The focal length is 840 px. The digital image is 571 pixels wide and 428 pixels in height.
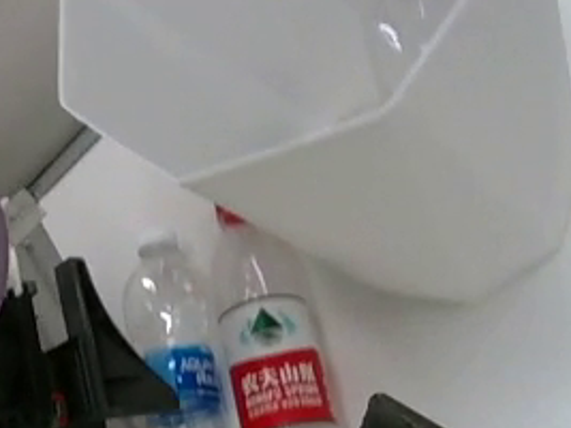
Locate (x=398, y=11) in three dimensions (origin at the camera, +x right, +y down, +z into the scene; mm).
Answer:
(60, -110, 491)

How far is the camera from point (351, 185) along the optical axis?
354 millimetres

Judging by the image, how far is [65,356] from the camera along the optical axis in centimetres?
48.8

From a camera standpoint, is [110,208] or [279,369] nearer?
[279,369]

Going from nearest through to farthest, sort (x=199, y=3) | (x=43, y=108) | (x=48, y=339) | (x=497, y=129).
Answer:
(x=497, y=129), (x=199, y=3), (x=48, y=339), (x=43, y=108)

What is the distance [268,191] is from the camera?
35.0cm

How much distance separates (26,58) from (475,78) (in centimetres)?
52.8

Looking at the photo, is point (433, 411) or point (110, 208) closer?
point (433, 411)

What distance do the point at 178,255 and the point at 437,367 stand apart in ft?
0.748

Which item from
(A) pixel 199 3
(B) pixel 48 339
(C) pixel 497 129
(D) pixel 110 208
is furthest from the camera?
(D) pixel 110 208

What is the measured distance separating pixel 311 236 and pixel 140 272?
305mm

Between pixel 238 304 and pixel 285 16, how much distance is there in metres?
0.189

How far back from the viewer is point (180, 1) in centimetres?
45.2

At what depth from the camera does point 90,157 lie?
2.504 feet

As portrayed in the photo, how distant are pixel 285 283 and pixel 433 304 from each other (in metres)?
0.100

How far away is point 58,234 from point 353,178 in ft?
1.525

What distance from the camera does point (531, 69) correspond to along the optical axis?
1.211 ft

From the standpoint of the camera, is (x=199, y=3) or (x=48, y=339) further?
(x=48, y=339)

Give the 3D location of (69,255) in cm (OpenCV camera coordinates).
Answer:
(-19.3, 3.6, 73.3)

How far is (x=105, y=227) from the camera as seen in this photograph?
2.382 feet

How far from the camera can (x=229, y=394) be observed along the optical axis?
0.588 metres

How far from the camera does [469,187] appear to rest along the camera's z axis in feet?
1.301

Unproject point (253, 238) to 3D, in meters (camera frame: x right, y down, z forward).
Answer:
(-0.025, 0.018, 0.619)
